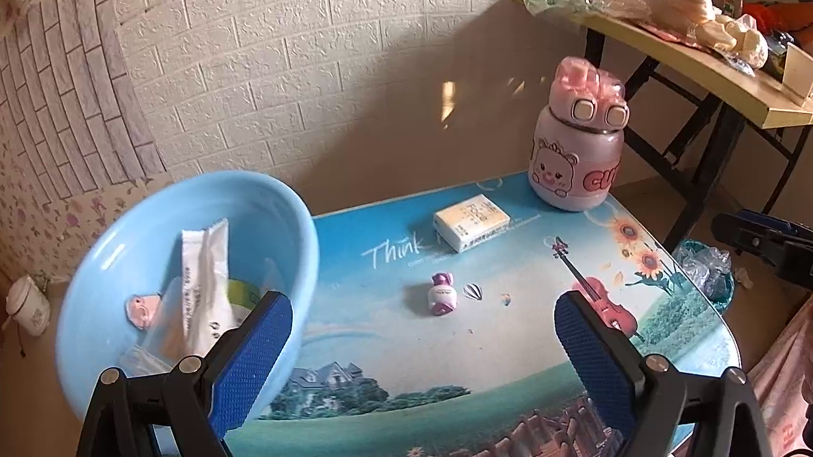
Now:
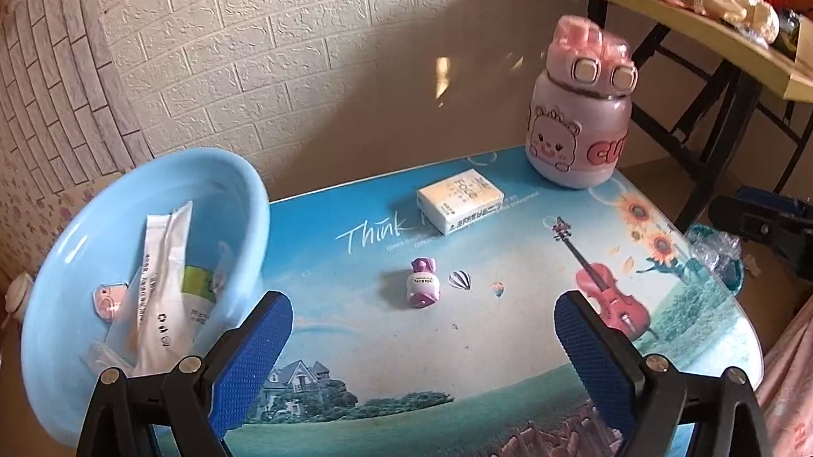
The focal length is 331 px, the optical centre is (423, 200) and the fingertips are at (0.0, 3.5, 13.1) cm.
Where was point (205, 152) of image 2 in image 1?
[244, 174]
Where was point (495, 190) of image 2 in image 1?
[502, 214]
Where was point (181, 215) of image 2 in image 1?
[218, 231]
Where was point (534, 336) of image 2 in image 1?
[538, 339]
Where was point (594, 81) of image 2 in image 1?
[591, 118]
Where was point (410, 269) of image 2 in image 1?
[431, 282]
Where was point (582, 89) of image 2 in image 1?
[580, 126]
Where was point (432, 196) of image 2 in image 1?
[447, 218]
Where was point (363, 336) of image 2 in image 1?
[390, 340]
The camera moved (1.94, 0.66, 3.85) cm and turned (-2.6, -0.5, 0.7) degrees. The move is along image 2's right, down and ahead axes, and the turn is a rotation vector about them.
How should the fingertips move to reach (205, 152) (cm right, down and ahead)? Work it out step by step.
Same point in image 1: (244, 174)
Lens distortion: too large to triangulate
Depth: about 22.6 cm
Right of the camera: about -17.7 cm
Down from the camera: about -3.9 cm
From the fingertips = (right, down, depth) - fingertips = (-17.7, -3.9, 22.6) - (0.0, 3.5, 13.1) = (-17.7, -7.4, 9.5) cm
Would closing now pinch that exact spot? no
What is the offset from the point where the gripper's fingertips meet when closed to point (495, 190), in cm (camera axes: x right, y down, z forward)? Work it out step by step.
Same point in image 1: (502, 214)
Lens distortion: too large to triangulate
Depth: about 28.5 cm
Right of the camera = (x - centre x) * depth / focal length = (495 - 423) * 28.5 / 331 = 6.2 cm
Down from the camera = (y - centre y) * depth / focal length = (190 - 200) * 28.5 / 331 = -0.9 cm
From the fingertips = (right, down, depth) - fingertips = (6.2, -0.9, 28.5) - (0.0, 3.5, 13.1) = (6.2, -4.4, 15.4) cm
Would closing now pinch that exact spot? no
